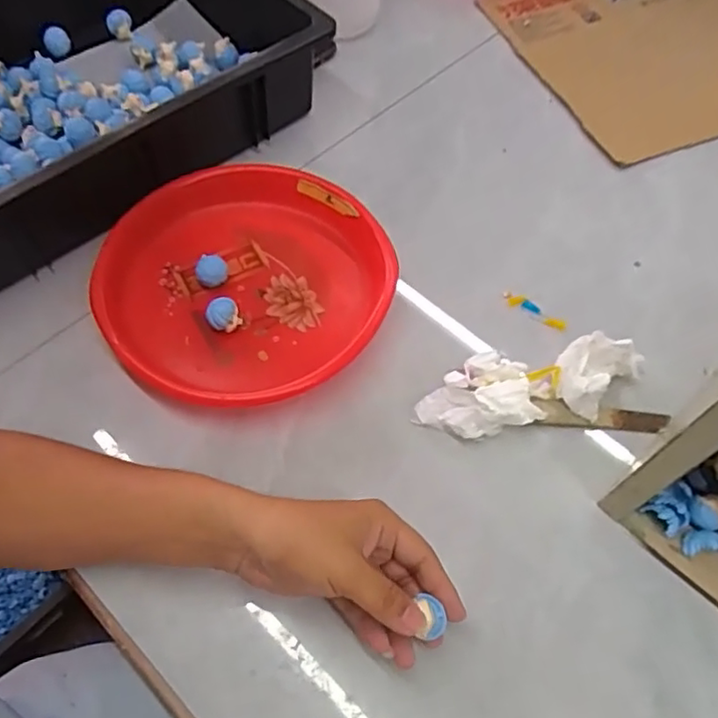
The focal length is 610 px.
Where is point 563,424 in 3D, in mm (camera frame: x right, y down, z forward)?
(161, 55, 497)

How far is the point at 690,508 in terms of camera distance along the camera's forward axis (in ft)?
1.44

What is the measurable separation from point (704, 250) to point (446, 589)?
417mm

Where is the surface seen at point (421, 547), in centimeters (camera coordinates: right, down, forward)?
(4.0, 12.5, 39.0)

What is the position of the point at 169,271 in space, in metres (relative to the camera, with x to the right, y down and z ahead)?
(-0.175, -0.076, 0.564)

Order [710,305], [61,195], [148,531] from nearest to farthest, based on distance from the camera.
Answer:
[148,531] < [61,195] < [710,305]

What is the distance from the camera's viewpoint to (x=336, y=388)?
504mm

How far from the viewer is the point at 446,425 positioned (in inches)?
19.07

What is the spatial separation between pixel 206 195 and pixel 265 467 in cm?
27.8

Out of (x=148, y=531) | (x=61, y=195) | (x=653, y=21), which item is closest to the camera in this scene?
(x=148, y=531)

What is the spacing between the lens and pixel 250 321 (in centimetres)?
54.2

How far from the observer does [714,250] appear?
607 millimetres

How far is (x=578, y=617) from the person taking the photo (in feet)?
1.37

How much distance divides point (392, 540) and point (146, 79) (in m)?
0.55

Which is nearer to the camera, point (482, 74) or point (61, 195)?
point (61, 195)

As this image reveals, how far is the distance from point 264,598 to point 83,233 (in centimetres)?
37.1

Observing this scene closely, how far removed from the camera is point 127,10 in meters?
0.72

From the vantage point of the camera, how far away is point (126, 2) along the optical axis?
0.73 metres

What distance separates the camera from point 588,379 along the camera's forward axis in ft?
1.64

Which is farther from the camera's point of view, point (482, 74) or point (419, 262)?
point (482, 74)

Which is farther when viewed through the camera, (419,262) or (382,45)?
(382,45)

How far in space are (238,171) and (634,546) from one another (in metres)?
0.47

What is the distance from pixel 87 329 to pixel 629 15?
28.29 inches
